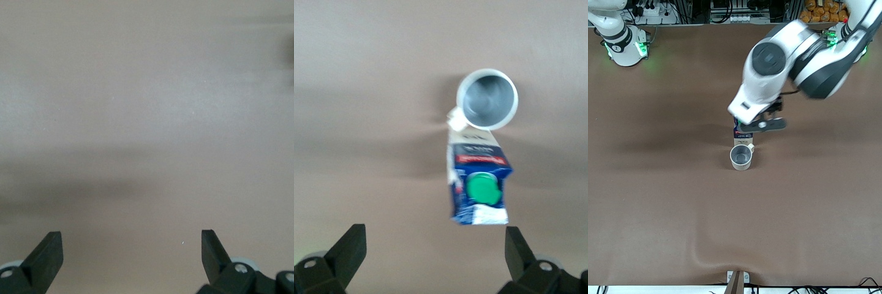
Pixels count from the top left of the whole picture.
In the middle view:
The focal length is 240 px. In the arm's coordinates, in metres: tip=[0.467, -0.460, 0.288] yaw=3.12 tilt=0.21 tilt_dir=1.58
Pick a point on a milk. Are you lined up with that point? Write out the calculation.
Milk: pixel (478, 190)
Where the gripper would land: (444, 137)
Offset right in the picture ~ 0.041 m
Offset up in the picture ~ -0.013 m
Picture right, in the arm's axes = (cos(yaw), sin(yaw)) = (cos(3.12), sin(3.12)) = (-1.000, 0.022)
Picture up, in the arm's axes = (-sin(yaw), cos(yaw)) = (-0.022, -1.000)
Move = offset right * picture right + offset up * picture up = 0.041 * (-1.000, 0.022) + (-0.013) * (-0.022, -1.000) = (-0.041, 0.014) m
New position = tip + move = (0.467, -0.460) + (-0.041, 0.014) = (0.426, -0.446) m
Distance to move = sqrt((-0.041)**2 + 0.014**2) = 0.043 m
Lined up (within 0.02 m)? 0.043 >= 0.02, so no
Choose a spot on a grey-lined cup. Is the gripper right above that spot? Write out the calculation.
Grey-lined cup: pixel (487, 100)
Where the gripper would land: (444, 137)
Offset right in the picture ~ 0.080 m
Offset up in the picture ~ 0.068 m
Picture right, in the arm's axes = (cos(yaw), sin(yaw)) = (cos(3.12), sin(3.12)) = (-1.000, 0.022)
Picture up, in the arm's axes = (-sin(yaw), cos(yaw)) = (-0.022, -1.000)
Move = offset right * picture right + offset up * picture up = 0.080 * (-1.000, 0.022) + 0.068 * (-0.022, -1.000) = (-0.081, -0.066) m
New position = tip + move = (0.467, -0.460) + (-0.081, -0.066) = (0.386, -0.526) m
Distance to move = sqrt((-0.081)**2 + (-0.066)**2) = 0.104 m
Lined up (within 0.02 m)? 0.104 >= 0.02, so no
